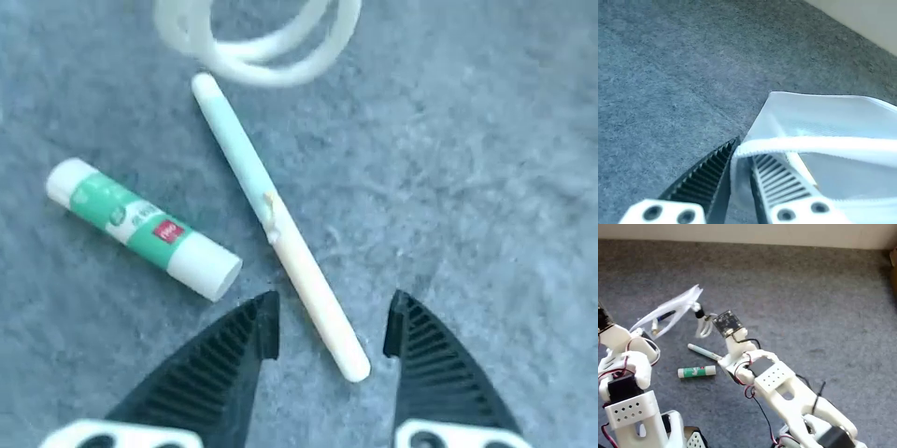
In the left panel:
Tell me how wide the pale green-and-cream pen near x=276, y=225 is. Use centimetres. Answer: Approximately 1.2 centimeters.
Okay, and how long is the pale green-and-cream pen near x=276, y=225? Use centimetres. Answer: Approximately 14.5 centimeters.
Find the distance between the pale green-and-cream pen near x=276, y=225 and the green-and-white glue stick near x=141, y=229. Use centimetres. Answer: Approximately 5.1 centimeters.
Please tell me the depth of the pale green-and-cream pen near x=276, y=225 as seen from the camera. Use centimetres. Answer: Approximately 16.9 centimeters.
